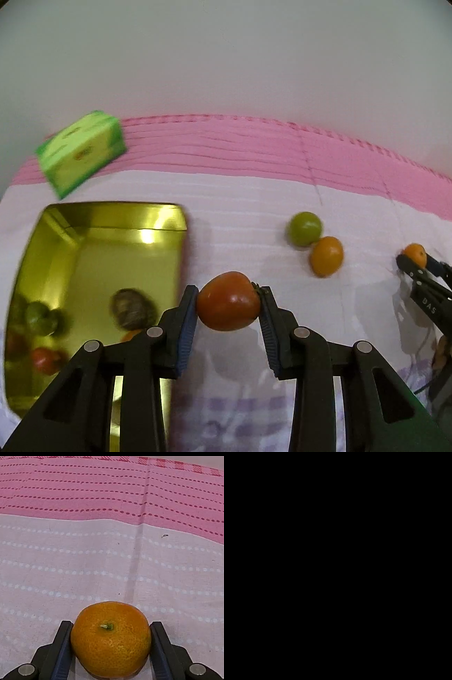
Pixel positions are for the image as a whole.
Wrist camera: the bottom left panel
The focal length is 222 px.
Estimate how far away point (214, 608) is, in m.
0.135
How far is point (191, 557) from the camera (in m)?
0.164
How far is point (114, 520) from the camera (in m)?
0.191
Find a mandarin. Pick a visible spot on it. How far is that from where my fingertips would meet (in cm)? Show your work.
Where the fingertips would meet: pixel (112, 631), depth ~ 12.9 cm
Mandarin: pixel (111, 643), depth ~ 9.4 cm
Forward = object depth - fingertip depth = 9.4 - 12.9 = -3.5 cm
Right of the fingertips ~ -0.1 cm
Down from the fingertips ~ -0.4 cm
Distance = sqrt(forward**2 + right**2 + down**2) = sqrt((-3.5)**2 + (-0.1)**2 + (-0.4)**2) = 3.5 cm
